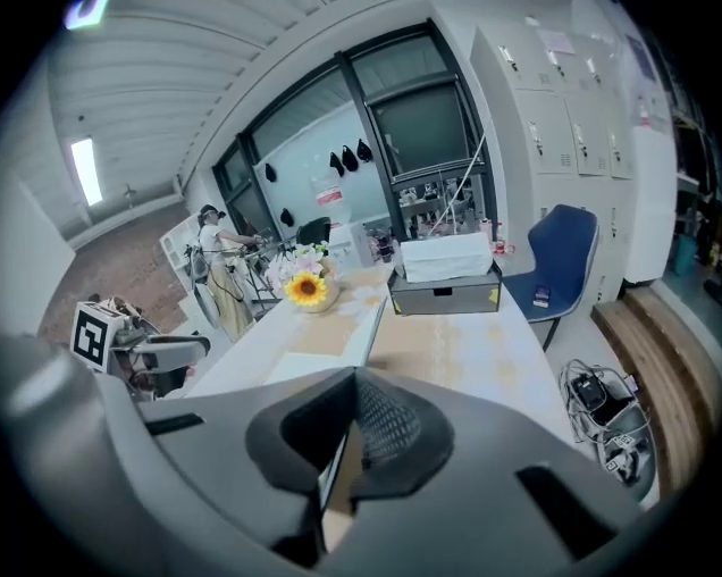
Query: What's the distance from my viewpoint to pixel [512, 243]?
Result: 101.4 centimeters
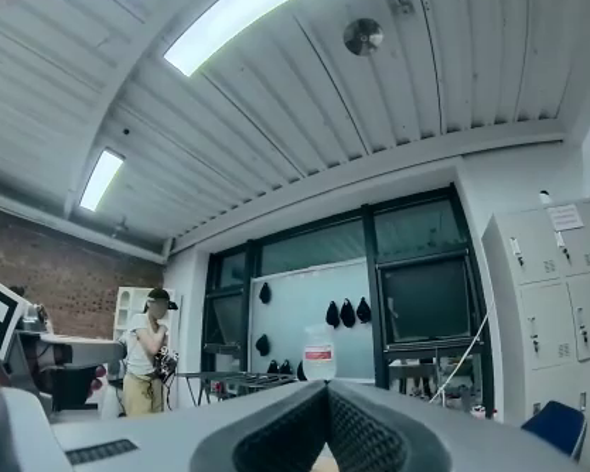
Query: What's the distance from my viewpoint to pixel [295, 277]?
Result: 253.2 centimeters
